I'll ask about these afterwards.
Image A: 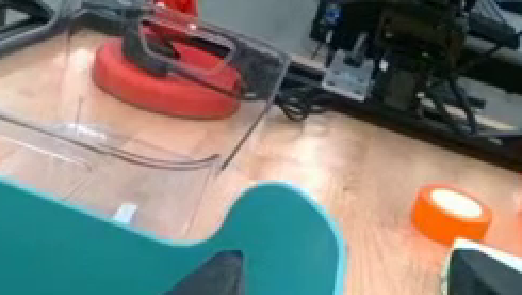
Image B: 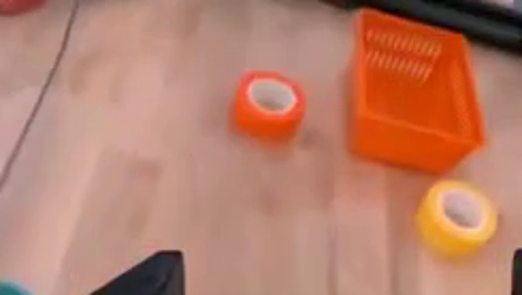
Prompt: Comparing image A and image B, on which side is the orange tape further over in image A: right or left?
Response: right

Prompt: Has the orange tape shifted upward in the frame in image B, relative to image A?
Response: yes

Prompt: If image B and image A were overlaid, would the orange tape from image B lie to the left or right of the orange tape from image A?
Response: left

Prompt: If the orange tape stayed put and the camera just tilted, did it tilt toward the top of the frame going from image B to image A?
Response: yes

